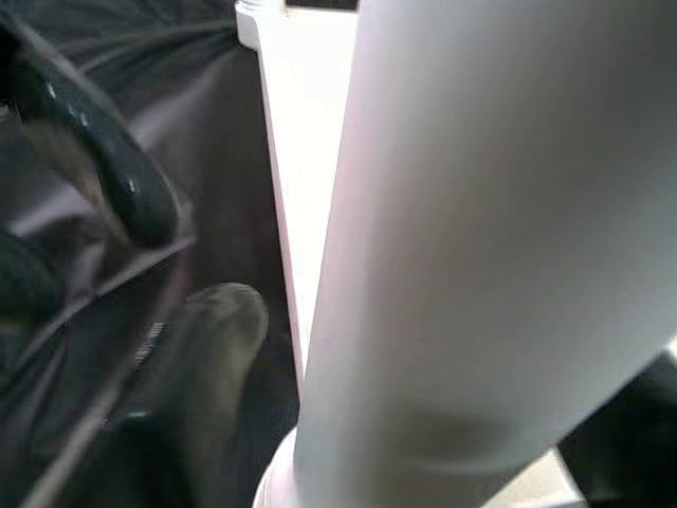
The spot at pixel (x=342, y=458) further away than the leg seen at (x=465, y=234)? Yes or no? yes
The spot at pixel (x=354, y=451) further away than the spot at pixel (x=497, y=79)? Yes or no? yes
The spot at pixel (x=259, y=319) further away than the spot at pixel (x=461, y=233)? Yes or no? yes
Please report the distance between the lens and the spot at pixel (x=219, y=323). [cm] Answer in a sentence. The camera sees the spot at pixel (x=219, y=323) at a depth of 7.1 centimetres.
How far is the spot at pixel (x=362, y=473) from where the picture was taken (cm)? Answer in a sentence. In camera coordinates, the spot at pixel (x=362, y=473) has a depth of 7.4 centimetres.
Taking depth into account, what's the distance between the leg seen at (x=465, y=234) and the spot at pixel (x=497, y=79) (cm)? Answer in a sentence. The Euclidean distance from the leg seen at (x=465, y=234) to the spot at pixel (x=497, y=79) measures 1.8 centimetres.
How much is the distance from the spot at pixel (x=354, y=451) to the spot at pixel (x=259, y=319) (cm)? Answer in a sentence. Between the spot at pixel (x=354, y=451) and the spot at pixel (x=259, y=319), the distance is 2.8 centimetres.
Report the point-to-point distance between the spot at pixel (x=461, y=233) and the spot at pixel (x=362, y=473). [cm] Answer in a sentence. Taking depth into account, the spot at pixel (x=461, y=233) and the spot at pixel (x=362, y=473) are 4.7 centimetres apart.
